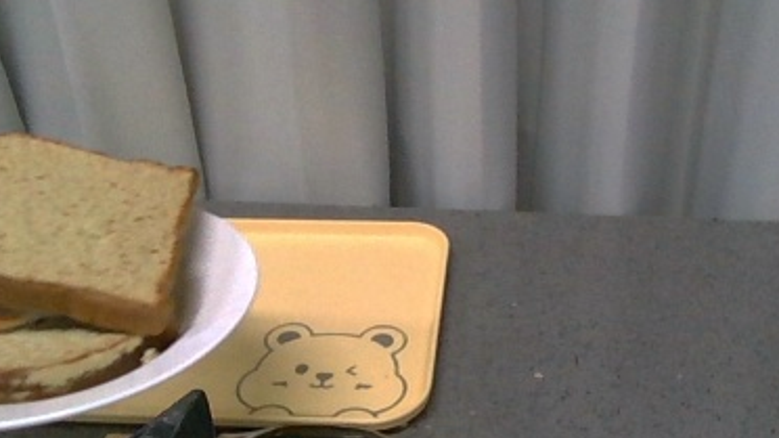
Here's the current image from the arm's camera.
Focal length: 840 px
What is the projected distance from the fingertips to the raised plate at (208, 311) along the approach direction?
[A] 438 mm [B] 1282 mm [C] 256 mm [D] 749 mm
C
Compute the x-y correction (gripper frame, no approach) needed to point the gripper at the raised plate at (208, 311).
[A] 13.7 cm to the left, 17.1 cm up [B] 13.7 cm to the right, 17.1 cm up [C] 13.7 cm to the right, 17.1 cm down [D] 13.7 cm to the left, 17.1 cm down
D
